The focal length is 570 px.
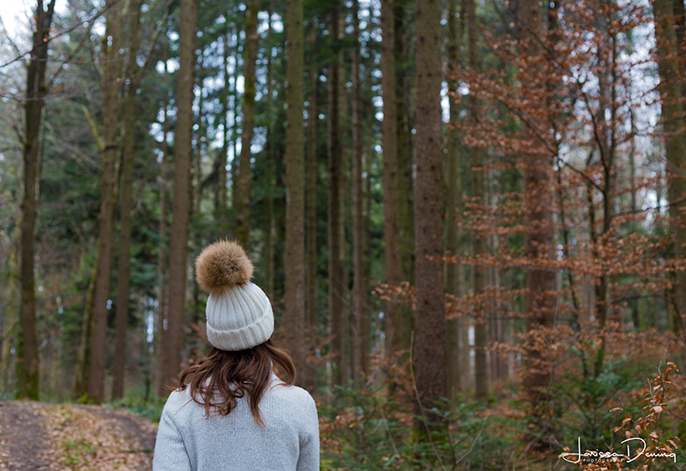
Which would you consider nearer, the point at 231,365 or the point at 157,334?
the point at 231,365

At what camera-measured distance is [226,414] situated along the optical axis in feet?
6.74

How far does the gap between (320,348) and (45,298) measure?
38.3 ft

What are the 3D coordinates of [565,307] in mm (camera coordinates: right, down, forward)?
(3269, 1052, 8320)

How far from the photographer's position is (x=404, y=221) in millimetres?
14234

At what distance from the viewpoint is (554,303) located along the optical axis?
891cm

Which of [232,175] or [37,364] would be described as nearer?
[37,364]

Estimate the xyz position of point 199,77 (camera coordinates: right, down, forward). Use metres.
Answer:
(-5.38, -5.92, 21.20)

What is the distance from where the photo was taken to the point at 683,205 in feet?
25.1

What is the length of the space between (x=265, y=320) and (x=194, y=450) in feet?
1.77

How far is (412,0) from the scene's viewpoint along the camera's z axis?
13797 millimetres

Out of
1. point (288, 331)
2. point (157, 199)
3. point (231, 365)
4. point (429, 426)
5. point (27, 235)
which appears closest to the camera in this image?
point (231, 365)

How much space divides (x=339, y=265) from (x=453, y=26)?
7.43m

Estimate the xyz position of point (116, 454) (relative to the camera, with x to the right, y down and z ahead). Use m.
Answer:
(-3.25, 3.14, 8.12)

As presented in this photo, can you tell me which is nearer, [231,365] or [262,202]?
[231,365]

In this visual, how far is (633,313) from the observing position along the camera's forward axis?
2836 centimetres

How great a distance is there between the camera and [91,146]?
70.1 ft

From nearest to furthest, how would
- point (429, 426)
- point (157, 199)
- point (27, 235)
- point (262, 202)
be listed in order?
point (429, 426), point (27, 235), point (262, 202), point (157, 199)

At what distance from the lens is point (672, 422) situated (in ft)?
20.9

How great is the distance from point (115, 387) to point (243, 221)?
8.80 meters

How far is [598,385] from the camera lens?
19.6ft

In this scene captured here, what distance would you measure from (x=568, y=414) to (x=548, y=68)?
4475mm

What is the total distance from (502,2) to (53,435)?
1032cm
